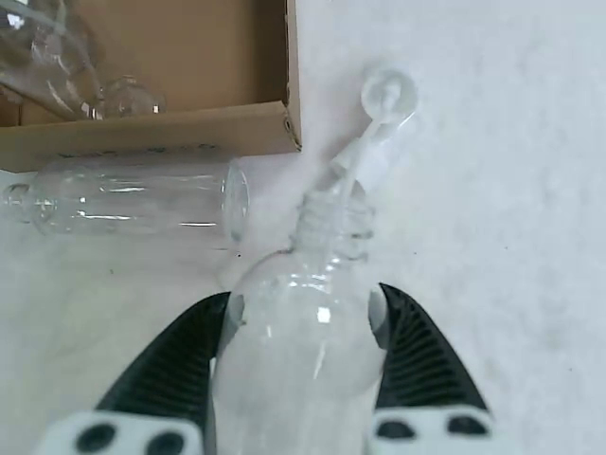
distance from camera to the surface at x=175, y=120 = 16 centimetres.
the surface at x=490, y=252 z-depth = 20 centimetres.
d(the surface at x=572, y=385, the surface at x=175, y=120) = 20 centimetres.
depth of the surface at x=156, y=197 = 21 centimetres.
